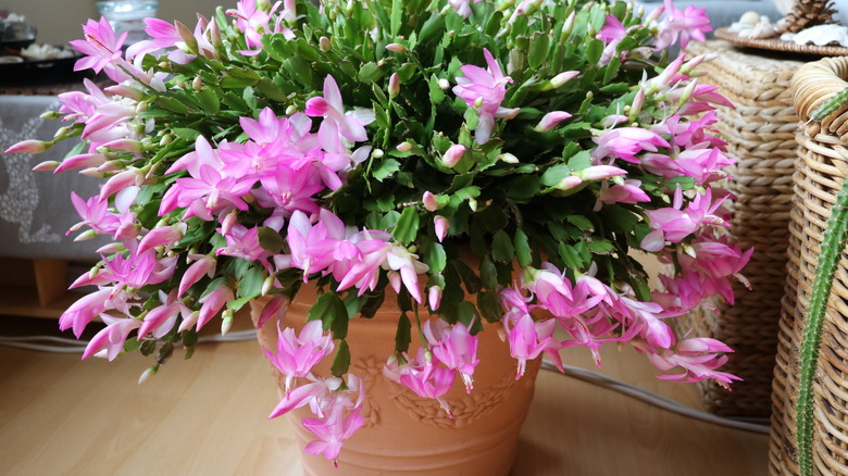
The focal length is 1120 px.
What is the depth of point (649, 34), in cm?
85.2
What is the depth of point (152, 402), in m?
1.06
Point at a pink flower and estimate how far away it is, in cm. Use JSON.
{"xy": [690, 360], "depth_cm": 75.9}
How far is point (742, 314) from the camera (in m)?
1.00
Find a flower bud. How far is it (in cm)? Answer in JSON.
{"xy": [599, 173], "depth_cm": 68.2}
